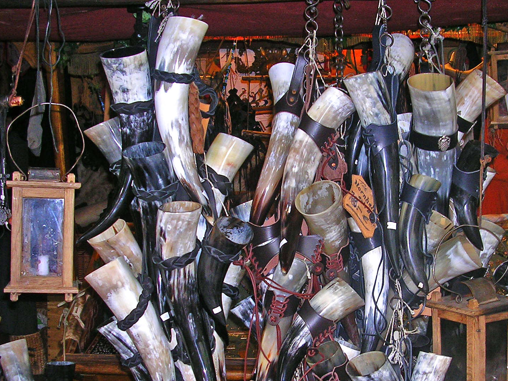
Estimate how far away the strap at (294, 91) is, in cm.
176.0
